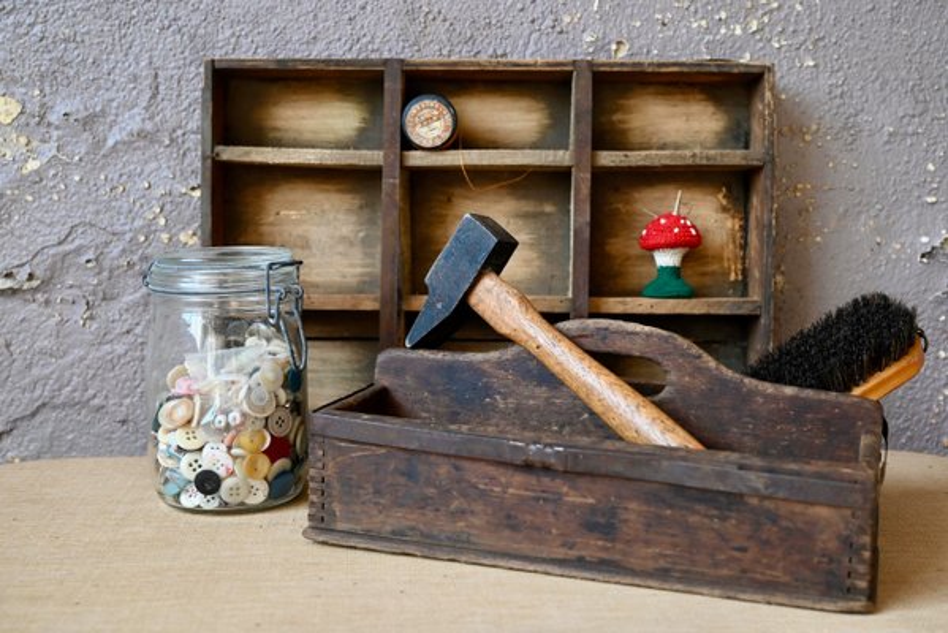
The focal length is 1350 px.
What is the Euclidean distance between the hammer at pixel column 529, row 331 and the jar lid at pixel column 222, row 271? (Unit: cm) Number only.
21.3
What is the Euclidean distance between the glass jar at pixel column 227, row 377 and the spot at pixel column 815, row 16? (Unit: cm) Number only.
55.8
What is the Euclidean distance between the scrub brush at pixel column 850, row 350 and the wooden toolbox at pixel column 600, row 486? (Unit: cm) Number only.
20.3
What is the Euclidean distance between the spot at pixel column 97, row 247 and the spot at pixel column 68, row 410? (Unit: cm) Number only.
13.9
Would you say the spot at pixel column 815, row 16 is behind the glass jar at pixel column 227, row 377, depth-wise, from the camera's view? True or false?
true
Camera-to-scrub brush range? (Unit: cm) Number only.
88.0
Is the hammer further back in the scene than the spot at pixel column 68, row 410? True or false?
false
